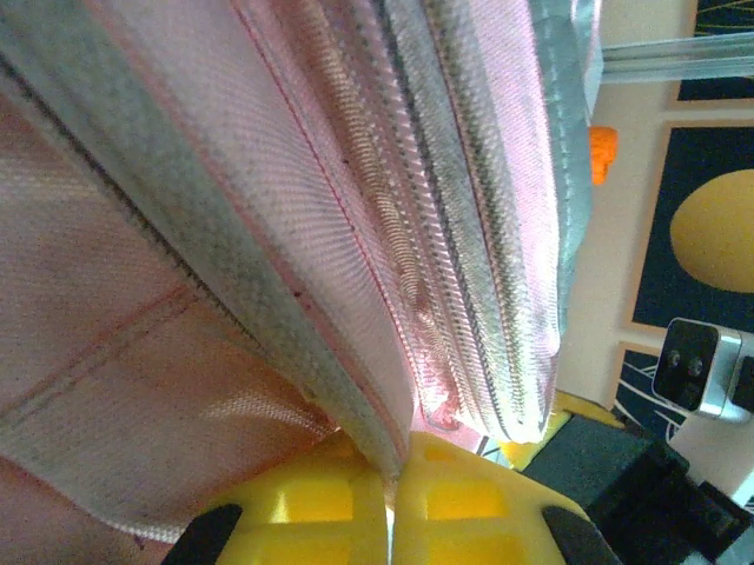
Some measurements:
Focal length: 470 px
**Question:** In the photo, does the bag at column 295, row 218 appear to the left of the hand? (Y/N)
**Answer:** Y

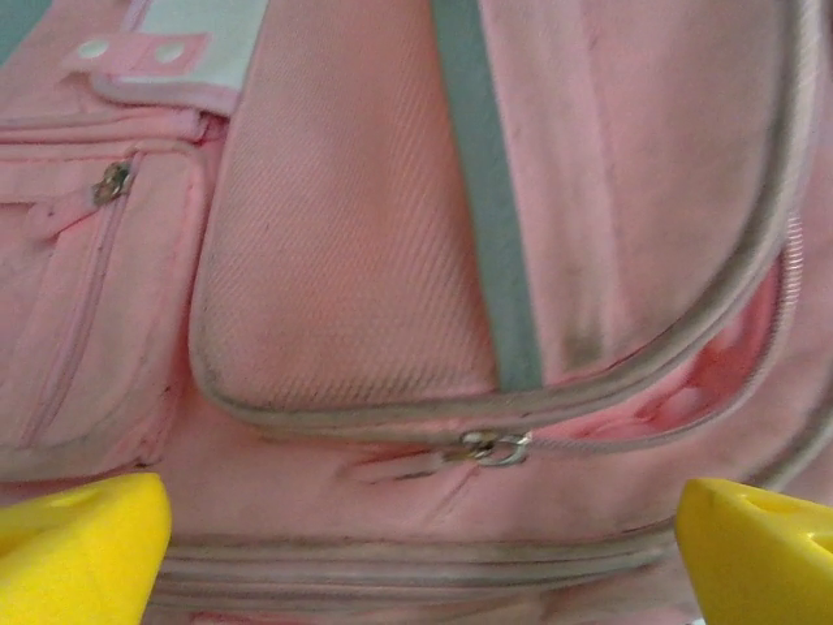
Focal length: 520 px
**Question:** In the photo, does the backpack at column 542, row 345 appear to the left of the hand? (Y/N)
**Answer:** N

